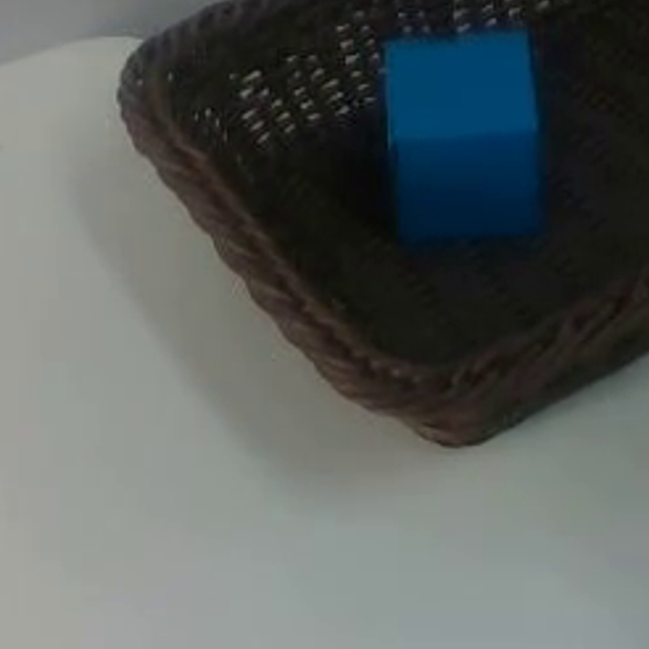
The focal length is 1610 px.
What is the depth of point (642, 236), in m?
0.573
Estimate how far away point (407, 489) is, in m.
0.533
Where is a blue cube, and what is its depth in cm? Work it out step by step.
Pixel: (465, 135)
Edge pixels: (457, 36), (470, 241)
Size in pixels = √((470 − 457)² + (241 − 36)²) = 205 px
Real size ≈ 7.0 cm
Depth = focal length × real size ÷ size in pixels = 1610 × 7.0 ÷ 205 = 55.0 cm
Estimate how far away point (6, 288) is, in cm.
58.6
